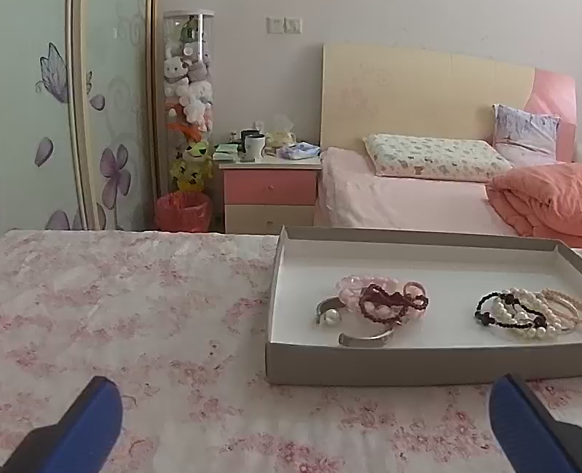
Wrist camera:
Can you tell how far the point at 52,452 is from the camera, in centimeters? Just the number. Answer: 7.1
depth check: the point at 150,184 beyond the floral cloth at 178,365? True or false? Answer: true
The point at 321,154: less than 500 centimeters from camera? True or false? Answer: true
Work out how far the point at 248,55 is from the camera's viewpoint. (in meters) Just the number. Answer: 2.176
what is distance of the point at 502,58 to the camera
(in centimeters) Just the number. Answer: 215.3
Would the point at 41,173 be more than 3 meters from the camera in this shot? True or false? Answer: false
